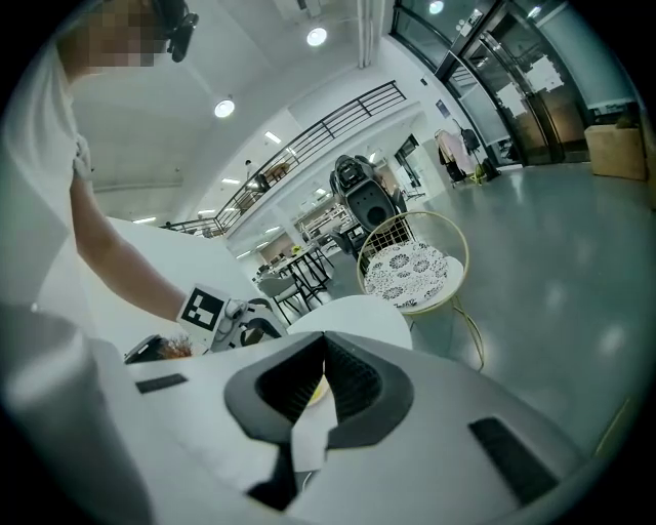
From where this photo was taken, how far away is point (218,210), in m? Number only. 5.20
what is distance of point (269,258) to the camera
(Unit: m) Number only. 5.71
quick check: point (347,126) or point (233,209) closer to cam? point (347,126)
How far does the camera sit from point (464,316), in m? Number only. 0.76
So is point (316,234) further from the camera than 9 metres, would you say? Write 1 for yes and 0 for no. 0
